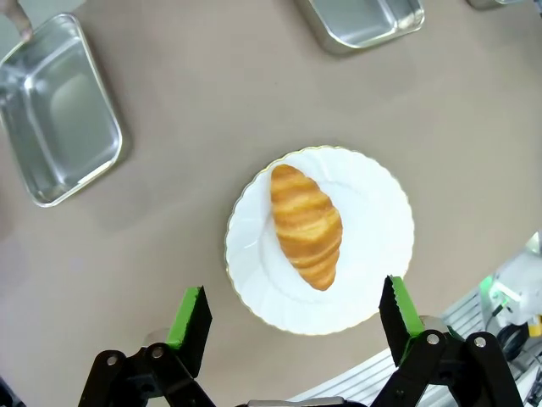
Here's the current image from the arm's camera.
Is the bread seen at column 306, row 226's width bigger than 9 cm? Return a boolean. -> false
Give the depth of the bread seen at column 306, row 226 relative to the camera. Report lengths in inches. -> 11.6
